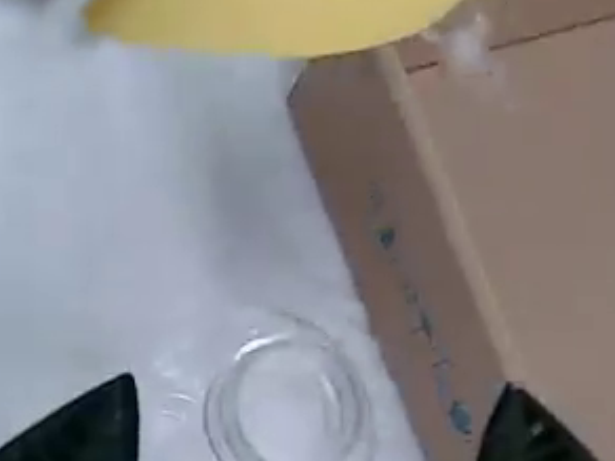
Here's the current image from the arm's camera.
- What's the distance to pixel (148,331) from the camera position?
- roughly 23.7 centimetres
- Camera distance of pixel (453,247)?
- roughly 19.9 centimetres
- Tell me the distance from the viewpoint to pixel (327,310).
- roughly 25.1 centimetres
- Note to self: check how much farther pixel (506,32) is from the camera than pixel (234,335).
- roughly 4.3 centimetres
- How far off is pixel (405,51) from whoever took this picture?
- roughly 27.8 centimetres
